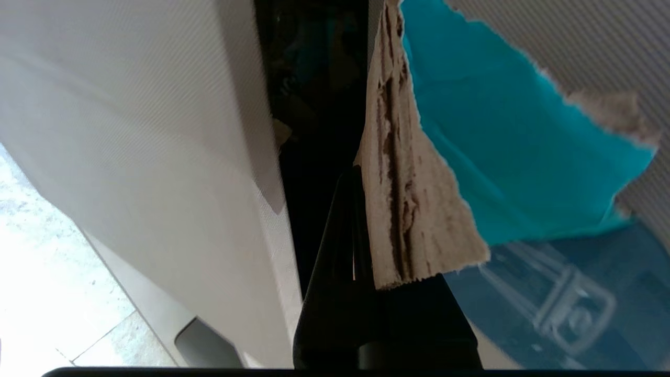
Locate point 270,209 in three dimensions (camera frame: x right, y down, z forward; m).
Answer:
(-0.032, 0.008, 0.169)

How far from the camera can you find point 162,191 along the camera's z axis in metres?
0.219

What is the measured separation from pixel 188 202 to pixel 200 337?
778 millimetres

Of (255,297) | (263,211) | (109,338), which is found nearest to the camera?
(263,211)

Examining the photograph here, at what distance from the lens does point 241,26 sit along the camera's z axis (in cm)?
11.7

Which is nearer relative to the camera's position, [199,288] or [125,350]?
[199,288]

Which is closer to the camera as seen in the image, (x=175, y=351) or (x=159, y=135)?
(x=159, y=135)

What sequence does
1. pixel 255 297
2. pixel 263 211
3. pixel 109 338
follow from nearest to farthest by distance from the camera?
pixel 263 211 → pixel 255 297 → pixel 109 338

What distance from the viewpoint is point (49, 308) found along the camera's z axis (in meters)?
0.644

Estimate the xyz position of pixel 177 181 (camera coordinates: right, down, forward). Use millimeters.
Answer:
(-91, -6, 198)

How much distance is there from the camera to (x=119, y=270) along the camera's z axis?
2.324 feet

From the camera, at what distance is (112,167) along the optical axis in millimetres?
249

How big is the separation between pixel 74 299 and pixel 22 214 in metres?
0.206

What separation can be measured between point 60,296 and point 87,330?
0.365ft

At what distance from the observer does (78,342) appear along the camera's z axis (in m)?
0.708

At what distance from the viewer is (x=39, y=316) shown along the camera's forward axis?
634mm

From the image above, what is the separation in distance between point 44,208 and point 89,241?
0.322ft

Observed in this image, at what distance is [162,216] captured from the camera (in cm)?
24.8

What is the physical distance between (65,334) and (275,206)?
30.51 inches

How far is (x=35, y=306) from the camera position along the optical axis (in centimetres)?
62.4

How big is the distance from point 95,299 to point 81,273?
0.076m

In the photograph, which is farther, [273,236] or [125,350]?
[125,350]

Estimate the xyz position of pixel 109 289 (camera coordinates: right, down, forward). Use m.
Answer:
(-0.485, 0.210, 0.734)
